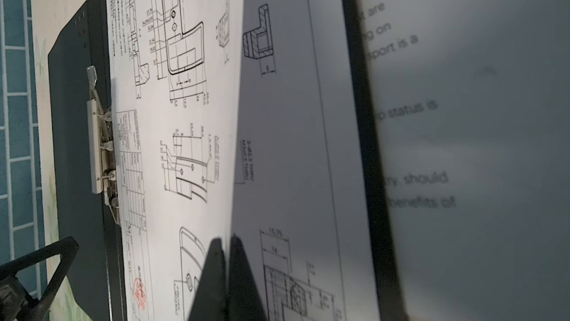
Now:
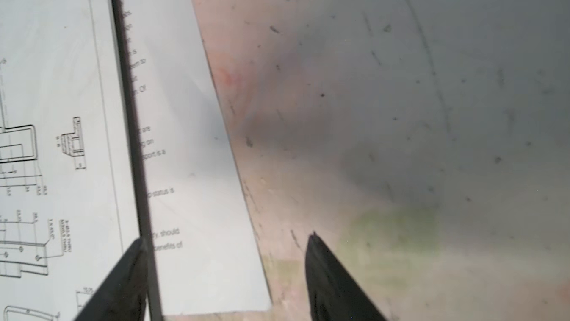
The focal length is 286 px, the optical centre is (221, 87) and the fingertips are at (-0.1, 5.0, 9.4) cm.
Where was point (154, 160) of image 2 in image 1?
[392, 57]
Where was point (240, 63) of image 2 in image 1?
out of view
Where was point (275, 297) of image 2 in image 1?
out of view
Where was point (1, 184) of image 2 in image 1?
[178, 95]
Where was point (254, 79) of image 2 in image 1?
out of view
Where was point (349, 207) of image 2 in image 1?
out of view
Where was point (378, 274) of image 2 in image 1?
out of view
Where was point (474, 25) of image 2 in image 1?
out of view
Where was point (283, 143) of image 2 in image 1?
out of view
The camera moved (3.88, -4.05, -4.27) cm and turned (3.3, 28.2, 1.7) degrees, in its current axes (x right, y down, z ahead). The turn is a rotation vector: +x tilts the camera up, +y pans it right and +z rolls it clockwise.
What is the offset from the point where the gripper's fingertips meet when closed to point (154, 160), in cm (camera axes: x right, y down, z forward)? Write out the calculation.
In image 1: (392, 57)
Lens distortion: small
Corrected for the turn = (392, 57) rotated by (-3.3, -28.2, -1.7) degrees = (233, 75)
Disparity in y = 75 - 160 = -85 px
Pixels from centre = 75 - 87 = -12 px
Depth = (focal length * move down - pixels from centre * move ahead) / disparity = (286 * (-4.05) - (-12) * (-4.27)) / (-85) = (-1158.3 - 51.24) / (-85) = -1209.54 / (-85) = 14.2 cm
Right of the camera ≈ -3.3 cm
Down from the camera ≈ 3.4 cm
Offset = (right, down, depth) - fingertips = (-3.3, 3.4, 14.2) - (-0.1, 5.0, 9.4) = (-3.2, -1.6, 4.8) cm
Between the fingers? no
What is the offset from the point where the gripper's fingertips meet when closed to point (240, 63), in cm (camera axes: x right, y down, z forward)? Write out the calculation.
In image 1: out of view, so can't triangulate
Estimated depth ≈ 13.2 cm
Right of the camera = (x - centre x) * depth / focal length = (240 - 221) * 13.2 / 286 = 0.9 cm
Down from the camera = (y - centre y) * depth / focal length = (63 - 87) * 13.2 / 286 = -1.1 cm
Offset = (right, down, depth) - fingertips = (0.9, -1.1, 13.2) - (-0.1, 5.0, 9.4) = (1.0, -6.1, 3.8) cm
Between the fingers? no
